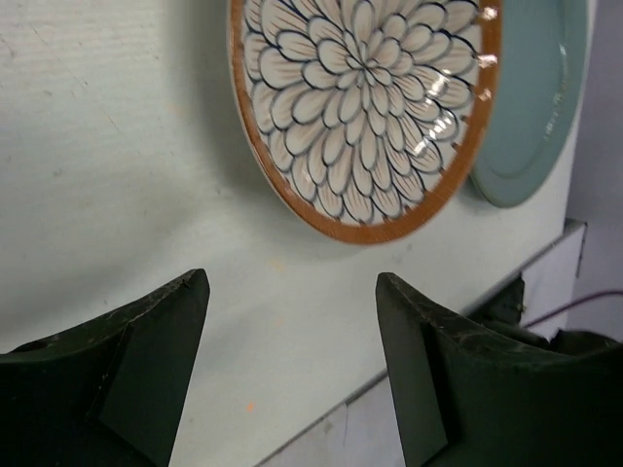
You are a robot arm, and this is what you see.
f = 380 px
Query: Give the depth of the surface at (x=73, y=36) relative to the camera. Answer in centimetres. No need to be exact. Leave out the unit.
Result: 15
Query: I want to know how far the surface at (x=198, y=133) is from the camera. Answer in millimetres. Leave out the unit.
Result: 184
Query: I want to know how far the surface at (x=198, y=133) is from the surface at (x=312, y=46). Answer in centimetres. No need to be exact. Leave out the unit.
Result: 8
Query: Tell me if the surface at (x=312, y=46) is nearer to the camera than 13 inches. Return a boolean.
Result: true
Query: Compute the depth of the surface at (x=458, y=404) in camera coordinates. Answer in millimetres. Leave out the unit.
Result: 68
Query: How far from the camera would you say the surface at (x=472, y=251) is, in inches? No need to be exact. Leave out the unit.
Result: 15
